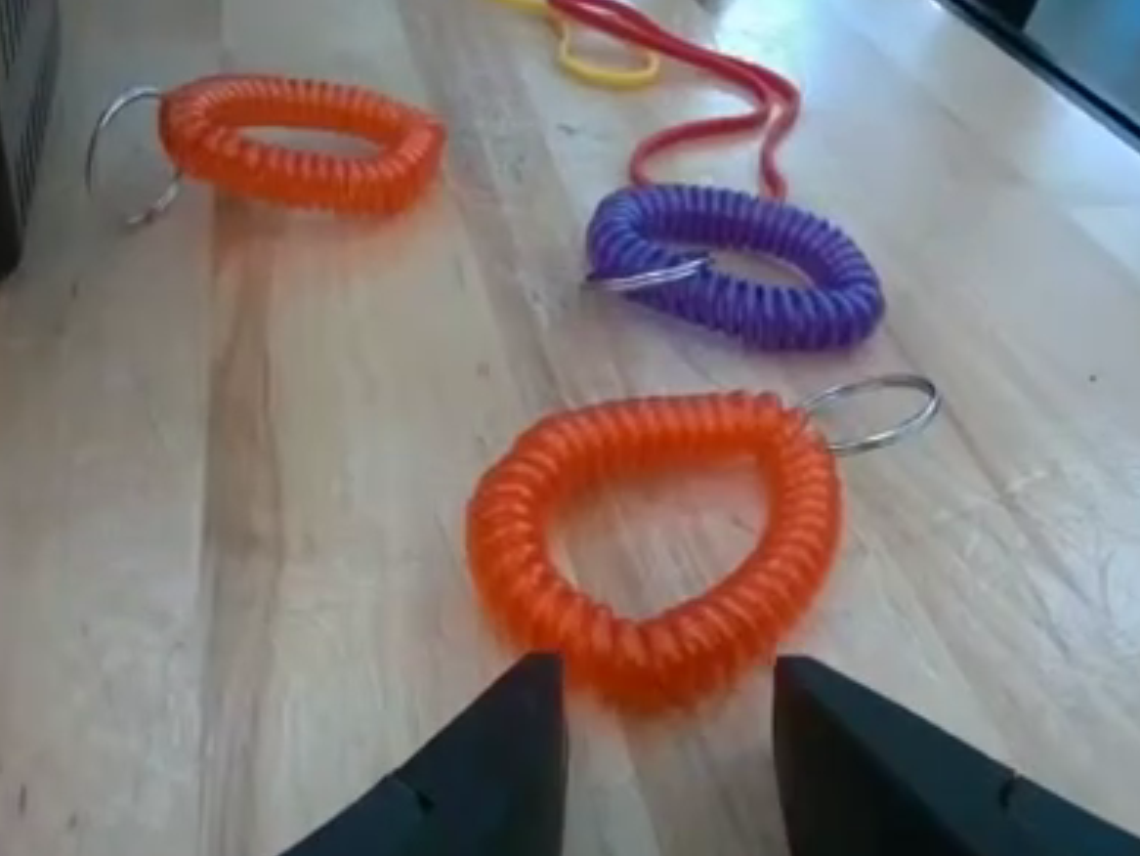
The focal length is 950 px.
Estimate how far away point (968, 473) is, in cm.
15.1
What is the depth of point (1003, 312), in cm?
18.5
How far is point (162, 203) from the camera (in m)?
0.176
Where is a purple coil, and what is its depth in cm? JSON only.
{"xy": [816, 318], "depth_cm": 16.4}
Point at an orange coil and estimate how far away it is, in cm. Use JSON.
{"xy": [218, 107], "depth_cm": 17.9}
